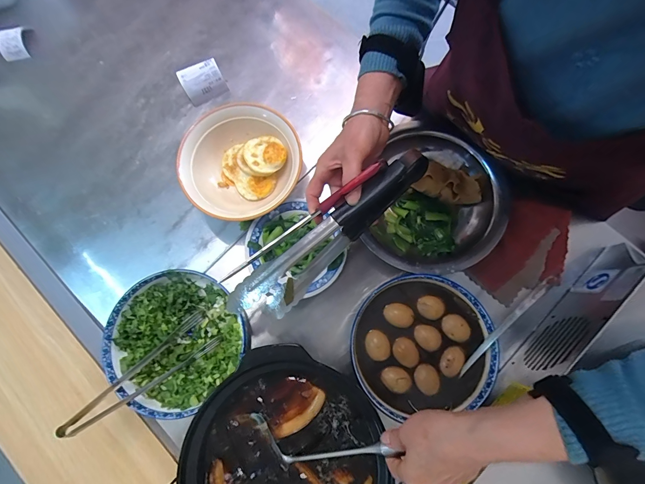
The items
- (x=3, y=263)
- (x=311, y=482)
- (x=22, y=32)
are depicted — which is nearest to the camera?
(x=311, y=482)

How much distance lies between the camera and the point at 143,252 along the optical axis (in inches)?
23.27

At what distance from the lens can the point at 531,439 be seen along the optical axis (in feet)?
0.848

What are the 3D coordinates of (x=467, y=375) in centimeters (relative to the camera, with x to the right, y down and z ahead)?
(22.2, 20.5, 48.3)

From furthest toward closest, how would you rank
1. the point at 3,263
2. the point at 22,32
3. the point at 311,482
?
the point at 22,32 > the point at 3,263 > the point at 311,482

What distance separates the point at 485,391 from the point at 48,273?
772 millimetres

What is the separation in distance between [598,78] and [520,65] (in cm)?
5.4

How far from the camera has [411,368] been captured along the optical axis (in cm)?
49.5

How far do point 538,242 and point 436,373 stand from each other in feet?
0.953

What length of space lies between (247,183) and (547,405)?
0.504 m

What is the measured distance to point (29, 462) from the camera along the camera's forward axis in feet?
1.682

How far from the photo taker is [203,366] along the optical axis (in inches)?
20.02

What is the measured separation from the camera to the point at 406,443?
0.324 meters

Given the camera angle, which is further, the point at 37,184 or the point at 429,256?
the point at 37,184

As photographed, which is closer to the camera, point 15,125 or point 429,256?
point 429,256

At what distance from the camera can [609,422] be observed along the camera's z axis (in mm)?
240

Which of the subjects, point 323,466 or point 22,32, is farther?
point 22,32

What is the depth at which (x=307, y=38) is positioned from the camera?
2.178ft

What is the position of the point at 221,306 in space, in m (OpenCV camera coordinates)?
(-0.167, 0.106, 0.520)

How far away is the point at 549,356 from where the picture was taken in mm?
454

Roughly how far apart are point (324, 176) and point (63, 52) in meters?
0.666

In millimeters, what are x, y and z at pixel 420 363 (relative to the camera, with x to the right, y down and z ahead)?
(154, 190, 495)

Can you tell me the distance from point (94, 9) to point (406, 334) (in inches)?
37.59
